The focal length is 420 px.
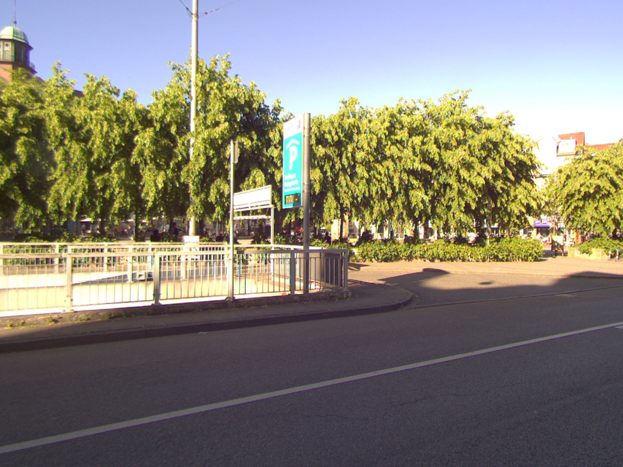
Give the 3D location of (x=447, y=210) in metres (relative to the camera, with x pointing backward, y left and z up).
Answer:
(-19.83, -6.56, 1.09)

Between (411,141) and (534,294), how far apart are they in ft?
31.9

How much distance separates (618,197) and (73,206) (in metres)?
26.6

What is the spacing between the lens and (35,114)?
16069 millimetres

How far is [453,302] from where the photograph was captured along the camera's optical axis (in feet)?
30.9

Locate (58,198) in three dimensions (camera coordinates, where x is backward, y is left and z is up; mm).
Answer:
(-15712, 9330, 1259)

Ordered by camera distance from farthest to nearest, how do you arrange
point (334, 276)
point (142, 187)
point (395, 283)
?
point (142, 187), point (395, 283), point (334, 276)

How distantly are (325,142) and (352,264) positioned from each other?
217 inches

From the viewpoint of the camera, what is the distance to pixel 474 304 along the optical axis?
29.6 ft

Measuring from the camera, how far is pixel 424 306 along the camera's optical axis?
8797 millimetres

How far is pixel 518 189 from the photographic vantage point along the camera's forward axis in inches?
794

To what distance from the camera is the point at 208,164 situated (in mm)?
17106

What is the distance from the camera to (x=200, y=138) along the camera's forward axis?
51.8 ft

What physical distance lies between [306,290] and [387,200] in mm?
11143

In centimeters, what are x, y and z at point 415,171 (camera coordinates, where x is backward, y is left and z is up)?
(-1915, -487, 279)

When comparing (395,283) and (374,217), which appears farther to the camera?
(374,217)

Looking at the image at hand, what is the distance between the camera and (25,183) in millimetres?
16306

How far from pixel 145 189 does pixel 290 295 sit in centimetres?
1027

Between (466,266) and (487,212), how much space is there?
230 inches

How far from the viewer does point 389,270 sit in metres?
15.7

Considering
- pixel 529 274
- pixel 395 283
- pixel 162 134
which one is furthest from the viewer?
pixel 162 134

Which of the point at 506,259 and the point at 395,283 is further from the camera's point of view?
the point at 506,259

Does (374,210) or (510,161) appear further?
(510,161)
